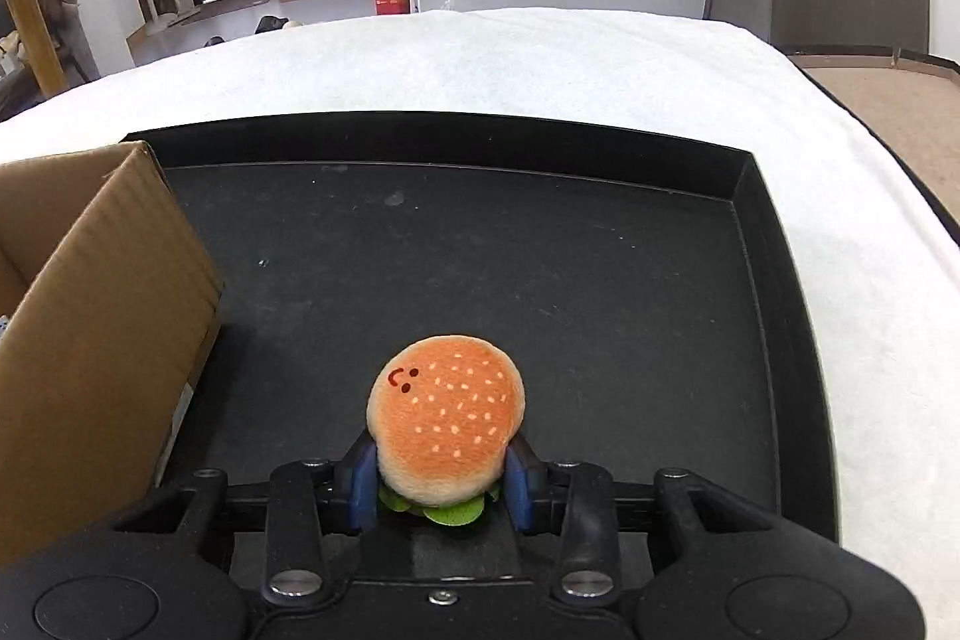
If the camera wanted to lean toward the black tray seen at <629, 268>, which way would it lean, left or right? right
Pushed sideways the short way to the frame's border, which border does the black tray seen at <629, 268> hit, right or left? right
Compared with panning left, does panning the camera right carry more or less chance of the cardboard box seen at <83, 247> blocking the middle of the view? less
